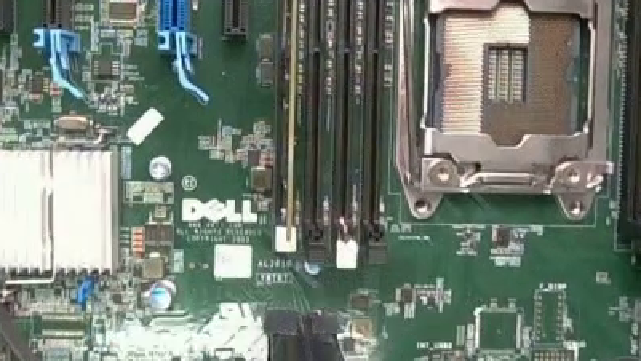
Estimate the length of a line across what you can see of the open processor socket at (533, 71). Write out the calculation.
Real span ≈ 7.7 cm
Edges: (398, 71), (609, 71)
Span in the image = 609 − 398 = 211 px
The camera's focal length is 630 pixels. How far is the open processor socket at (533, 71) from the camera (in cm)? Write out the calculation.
Depth = focal length × real span ÷ span in the image = 630 × 7.7 ÷ 211 = 23.0 cm
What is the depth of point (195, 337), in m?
0.225
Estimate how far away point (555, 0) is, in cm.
21.8
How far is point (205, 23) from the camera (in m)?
0.222
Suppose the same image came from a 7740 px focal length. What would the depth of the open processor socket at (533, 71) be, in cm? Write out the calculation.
Depth = focal length × real span ÷ span in the image = 7740 × 7.7 ÷ 211 = 282.5 cm
